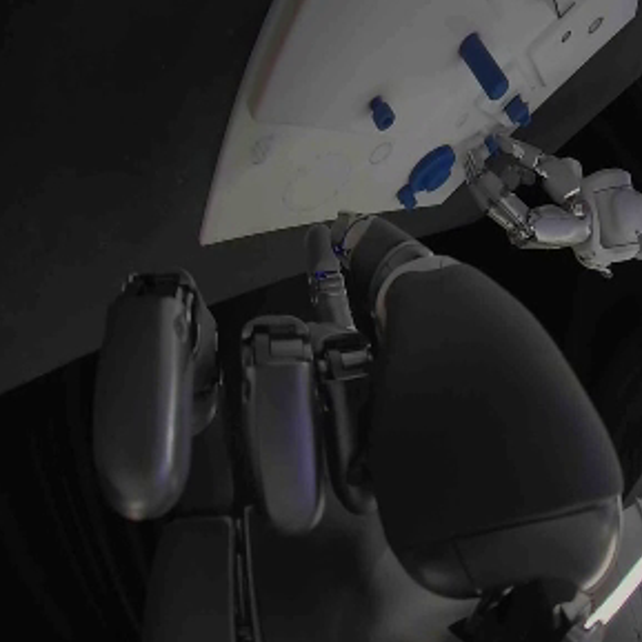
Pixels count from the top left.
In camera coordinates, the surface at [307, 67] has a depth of 120 mm.
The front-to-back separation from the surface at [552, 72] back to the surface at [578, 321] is 431 mm.
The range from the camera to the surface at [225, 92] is 134 mm.
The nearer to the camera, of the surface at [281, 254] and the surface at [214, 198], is the surface at [214, 198].
